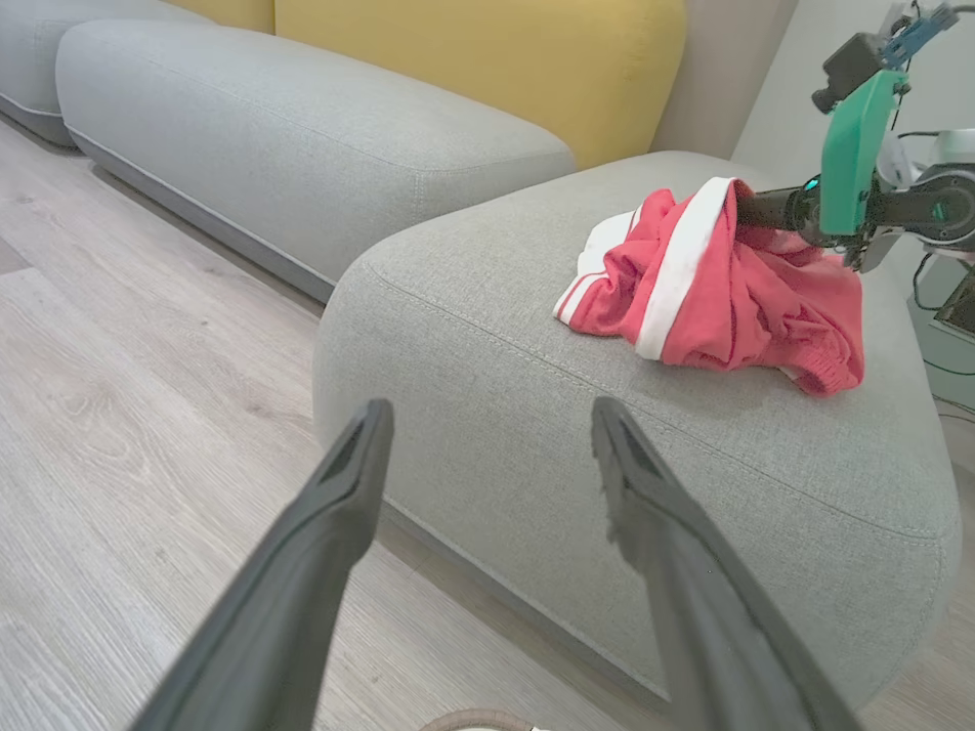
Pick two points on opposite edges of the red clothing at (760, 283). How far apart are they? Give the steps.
Physical size: about 21.6 cm
Edges: (586, 246), (860, 305)
Size in the image = sqrt((860 - 586)^2 + (305 - 246)^2) = 280 px
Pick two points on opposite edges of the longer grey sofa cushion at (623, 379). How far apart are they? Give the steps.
Physical size: about 51.7 cm
Edges: (425, 223), (932, 623)
Size in the image = sqrt((932 - 425)^2 + (623 - 223)^2) = 646 px
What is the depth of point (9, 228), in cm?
95.8
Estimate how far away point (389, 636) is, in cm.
51.3
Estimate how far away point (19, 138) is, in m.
1.315
